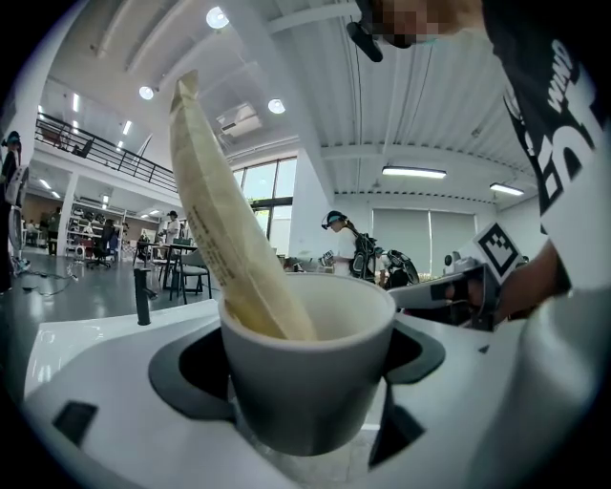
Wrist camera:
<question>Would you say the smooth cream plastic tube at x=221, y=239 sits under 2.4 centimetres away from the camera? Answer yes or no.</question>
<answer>no</answer>
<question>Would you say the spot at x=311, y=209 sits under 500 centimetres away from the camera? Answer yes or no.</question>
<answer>yes</answer>
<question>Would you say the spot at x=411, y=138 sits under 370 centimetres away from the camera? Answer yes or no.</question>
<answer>yes</answer>
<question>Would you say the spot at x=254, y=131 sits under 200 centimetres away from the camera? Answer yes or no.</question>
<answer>no</answer>
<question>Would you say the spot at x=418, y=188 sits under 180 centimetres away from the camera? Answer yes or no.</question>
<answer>no</answer>
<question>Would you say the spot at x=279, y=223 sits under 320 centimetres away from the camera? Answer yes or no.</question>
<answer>no</answer>
